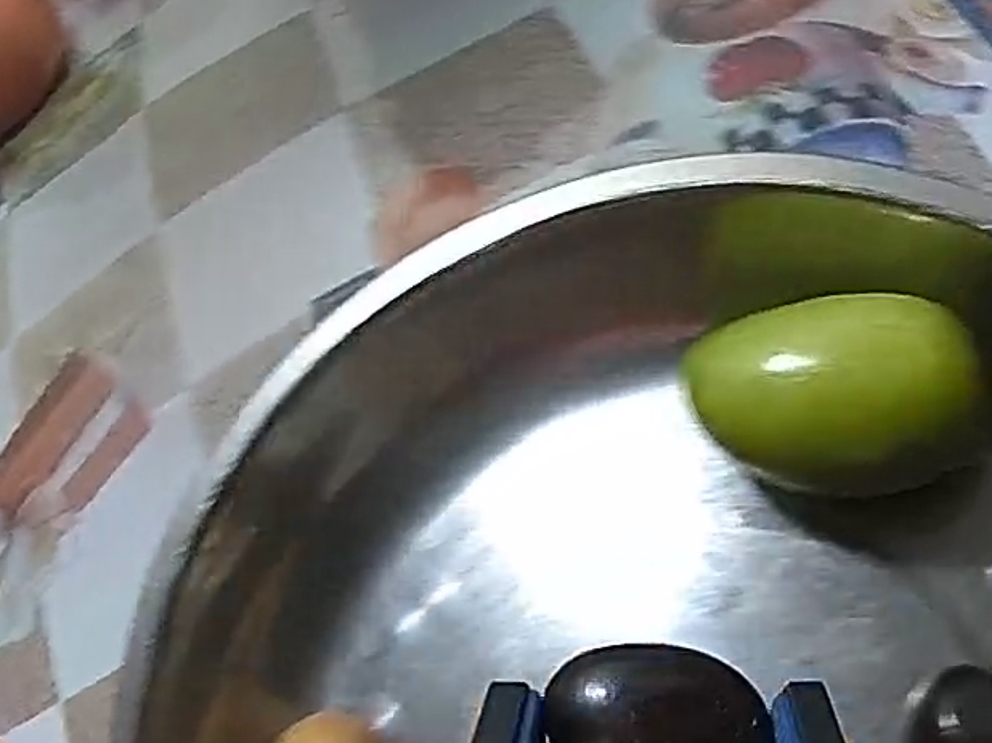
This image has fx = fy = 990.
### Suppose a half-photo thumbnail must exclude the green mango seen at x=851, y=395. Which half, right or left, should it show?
Left

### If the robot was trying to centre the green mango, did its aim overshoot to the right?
No

